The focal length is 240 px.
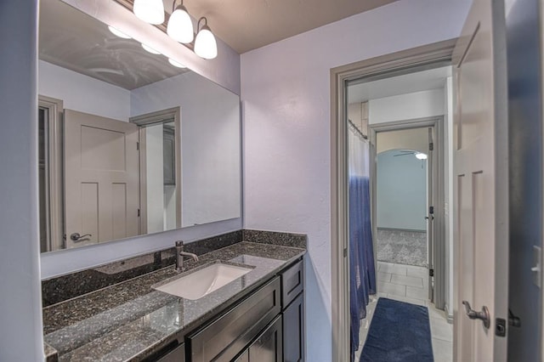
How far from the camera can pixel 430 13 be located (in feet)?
4.39

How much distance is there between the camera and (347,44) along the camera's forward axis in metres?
1.57

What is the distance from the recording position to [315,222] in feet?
5.48

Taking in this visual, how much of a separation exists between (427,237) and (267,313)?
2603 mm

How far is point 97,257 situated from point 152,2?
1.18m

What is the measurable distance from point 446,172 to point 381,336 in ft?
5.81

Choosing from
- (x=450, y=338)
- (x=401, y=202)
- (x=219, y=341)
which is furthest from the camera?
(x=401, y=202)

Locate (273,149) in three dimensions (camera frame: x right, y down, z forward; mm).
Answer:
(10, -232, 1832)

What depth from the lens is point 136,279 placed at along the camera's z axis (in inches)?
46.6

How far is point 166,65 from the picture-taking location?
4.57ft

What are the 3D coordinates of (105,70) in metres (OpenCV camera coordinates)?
(-0.79, -0.52, 1.16)

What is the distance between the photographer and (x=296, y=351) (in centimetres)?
155

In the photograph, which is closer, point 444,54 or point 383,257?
point 444,54

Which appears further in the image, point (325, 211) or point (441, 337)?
point (441, 337)

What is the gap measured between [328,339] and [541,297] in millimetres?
1214

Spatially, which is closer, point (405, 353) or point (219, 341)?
point (219, 341)

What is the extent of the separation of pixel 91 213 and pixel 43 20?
0.77 meters

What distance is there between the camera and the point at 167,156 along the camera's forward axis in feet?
4.79

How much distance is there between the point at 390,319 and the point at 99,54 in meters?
3.01

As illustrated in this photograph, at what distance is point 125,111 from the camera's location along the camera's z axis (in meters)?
1.24

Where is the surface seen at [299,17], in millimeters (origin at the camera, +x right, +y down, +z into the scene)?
(173, -1025, 1533)

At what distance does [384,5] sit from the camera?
1.44 metres

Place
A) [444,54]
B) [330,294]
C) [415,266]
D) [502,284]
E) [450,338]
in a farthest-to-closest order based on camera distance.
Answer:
[415,266], [450,338], [330,294], [444,54], [502,284]
